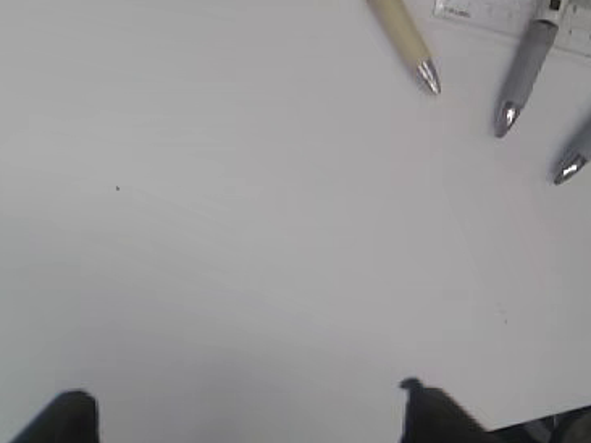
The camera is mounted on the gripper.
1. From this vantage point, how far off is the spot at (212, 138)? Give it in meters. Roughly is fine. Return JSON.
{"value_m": 0.35}
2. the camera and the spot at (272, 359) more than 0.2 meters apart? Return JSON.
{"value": true}
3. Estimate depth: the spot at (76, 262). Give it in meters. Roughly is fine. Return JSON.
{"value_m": 0.34}
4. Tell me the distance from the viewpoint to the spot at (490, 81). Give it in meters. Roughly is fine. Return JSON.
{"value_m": 0.38}
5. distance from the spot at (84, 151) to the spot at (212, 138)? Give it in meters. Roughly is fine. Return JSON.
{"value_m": 0.06}
